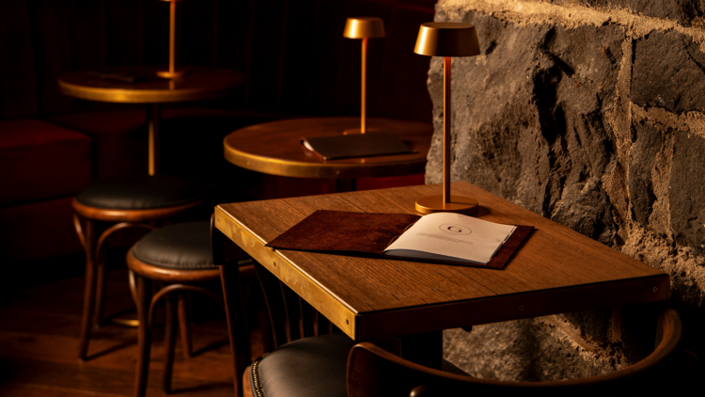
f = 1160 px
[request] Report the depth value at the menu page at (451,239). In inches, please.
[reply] 79.2 inches
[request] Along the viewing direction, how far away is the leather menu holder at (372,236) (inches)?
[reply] 80.3 inches
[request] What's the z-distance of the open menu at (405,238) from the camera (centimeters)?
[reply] 200.4 centimeters
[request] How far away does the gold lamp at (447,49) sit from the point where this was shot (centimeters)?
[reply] 207.4 centimeters
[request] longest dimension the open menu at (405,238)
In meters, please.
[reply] 0.446 meters
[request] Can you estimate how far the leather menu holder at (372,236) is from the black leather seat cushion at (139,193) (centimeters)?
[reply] 158.6 centimeters
